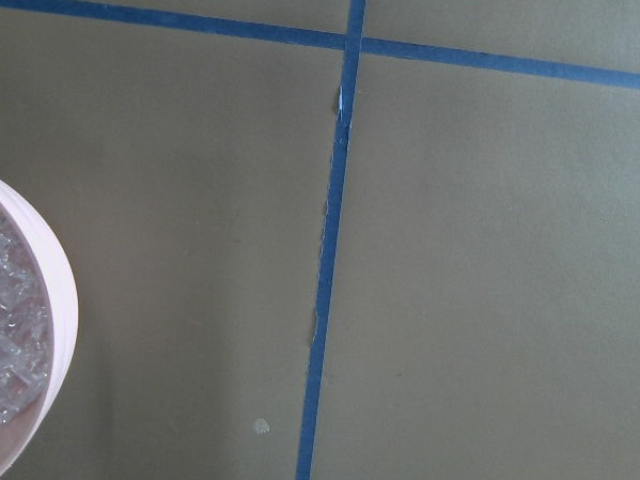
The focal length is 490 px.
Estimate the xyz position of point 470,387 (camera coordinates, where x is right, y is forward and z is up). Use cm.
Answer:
(10.7, 35.0, -10.5)

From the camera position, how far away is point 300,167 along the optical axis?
333 millimetres

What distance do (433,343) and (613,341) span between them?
0.432ft

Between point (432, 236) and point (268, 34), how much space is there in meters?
0.174

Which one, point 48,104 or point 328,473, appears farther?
point 328,473

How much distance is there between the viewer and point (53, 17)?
0.319 meters

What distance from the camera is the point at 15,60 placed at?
320 mm

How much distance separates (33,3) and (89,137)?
0.090 m

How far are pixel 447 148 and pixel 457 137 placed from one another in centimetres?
1.0

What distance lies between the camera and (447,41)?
0.329 meters

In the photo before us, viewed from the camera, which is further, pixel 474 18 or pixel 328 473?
pixel 328 473

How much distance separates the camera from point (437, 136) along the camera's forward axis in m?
0.334

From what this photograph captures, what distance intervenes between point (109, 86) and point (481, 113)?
0.247 m

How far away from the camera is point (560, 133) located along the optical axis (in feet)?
1.106

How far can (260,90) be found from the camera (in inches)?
12.89

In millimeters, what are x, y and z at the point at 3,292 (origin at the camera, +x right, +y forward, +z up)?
(-188, 296, -31)

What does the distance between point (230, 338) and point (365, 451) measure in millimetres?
126

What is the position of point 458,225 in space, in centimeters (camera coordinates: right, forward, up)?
(9.6, 34.0, 1.0)

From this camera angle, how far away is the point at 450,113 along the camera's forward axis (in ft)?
1.094

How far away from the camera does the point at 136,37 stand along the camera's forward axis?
0.322 metres

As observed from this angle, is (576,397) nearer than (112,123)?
No
